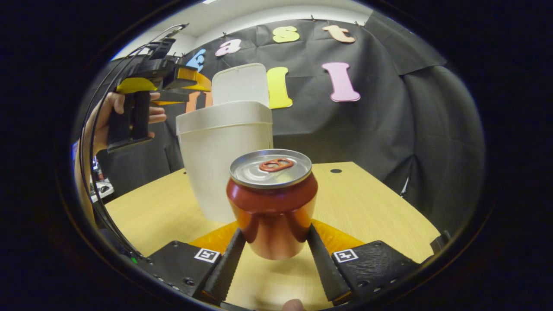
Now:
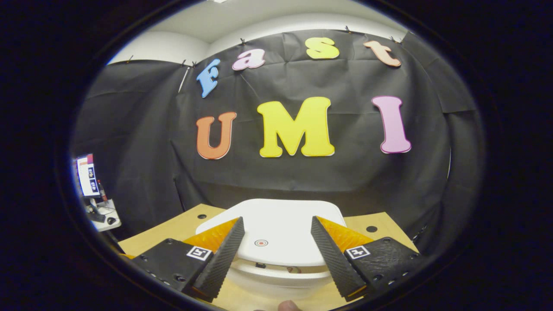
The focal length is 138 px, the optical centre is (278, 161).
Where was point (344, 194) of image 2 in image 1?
[304, 136]
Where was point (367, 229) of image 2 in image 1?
[331, 170]
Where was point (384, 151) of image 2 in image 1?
[334, 100]
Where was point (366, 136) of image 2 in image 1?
[317, 90]
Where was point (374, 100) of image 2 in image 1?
[324, 65]
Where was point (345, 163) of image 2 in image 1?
[302, 111]
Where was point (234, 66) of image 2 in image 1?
[216, 53]
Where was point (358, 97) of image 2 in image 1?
[312, 65]
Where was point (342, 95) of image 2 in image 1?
[299, 64]
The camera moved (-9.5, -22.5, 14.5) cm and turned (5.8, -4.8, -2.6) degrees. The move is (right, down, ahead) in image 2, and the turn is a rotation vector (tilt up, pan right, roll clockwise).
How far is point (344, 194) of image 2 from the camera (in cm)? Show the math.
In image 1: (304, 136)
Lens distortion: too large to triangulate
Depth ≈ 55.9 cm
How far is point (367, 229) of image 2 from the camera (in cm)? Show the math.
In image 1: (331, 170)
Lens distortion: too large to triangulate
Depth ≈ 44.4 cm
